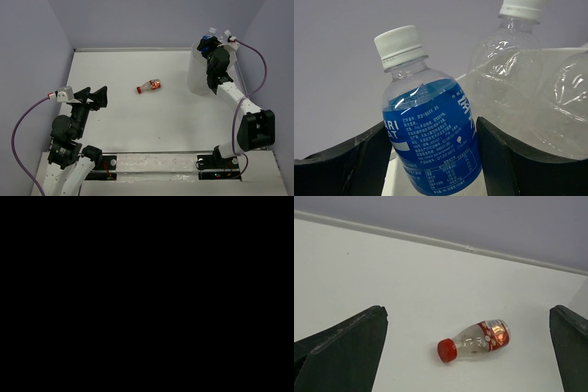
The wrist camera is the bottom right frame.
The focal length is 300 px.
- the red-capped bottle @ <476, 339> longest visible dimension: 0.149 m.
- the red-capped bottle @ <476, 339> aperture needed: 0.053 m.
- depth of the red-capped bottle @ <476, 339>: 0.548 m.
